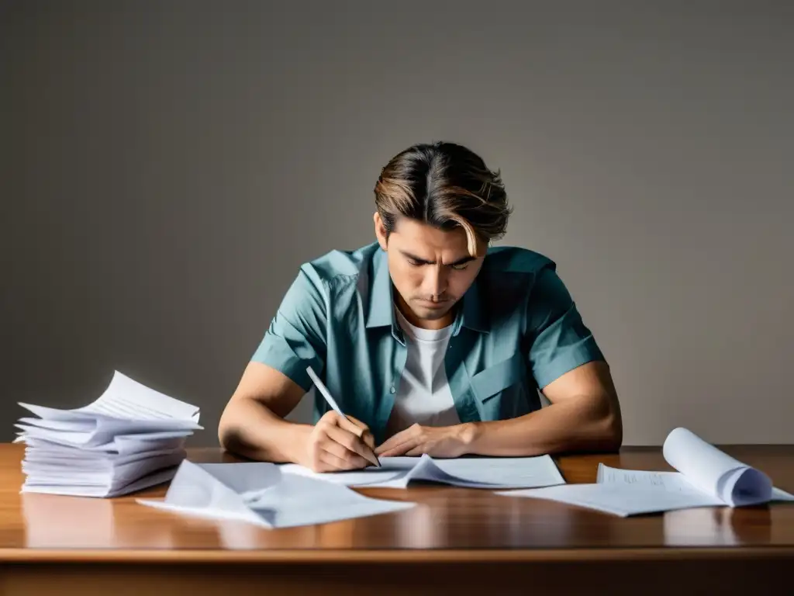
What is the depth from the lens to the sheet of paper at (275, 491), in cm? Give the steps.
Edges: (177, 470), (410, 507)
Real span across the view ≈ 28.8 cm
Apparent span = √((410 - 177)² + (507 - 470)²) = 236 px
Focal length ≈ 890 px
Distance from the camera = focal length · real span / apparent span = 890 · 28.8 / 236 = 108.6 cm
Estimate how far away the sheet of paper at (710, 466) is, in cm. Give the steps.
Edges: (664, 441), (769, 501)
Real span across the view ≈ 15.5 cm
Apparent span = √((769 - 664)² + (501 - 441)²) = 121 px
Distance from the camera = focal length · real span / apparent span = 890 · 15.5 / 121 = 114.0 cm
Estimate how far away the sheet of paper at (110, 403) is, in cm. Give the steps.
Edges: (19, 403), (200, 412)
Real span across the view ≈ 28.3 cm
Apparent span = √((200 - 19)² + (412 - 403)²) = 181 px
Distance from the camera = focal length · real span / apparent span = 890 · 28.3 / 181 = 139.2 cm
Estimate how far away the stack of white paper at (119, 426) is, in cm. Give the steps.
Edges: (15, 440), (200, 415)
Real span across the view ≈ 25.1 cm
Apparent span = √((200 - 15)² + (440 - 415)²) = 187 px
Distance from the camera = focal length · real span / apparent span = 890 · 25.1 / 187 = 119.5 cm
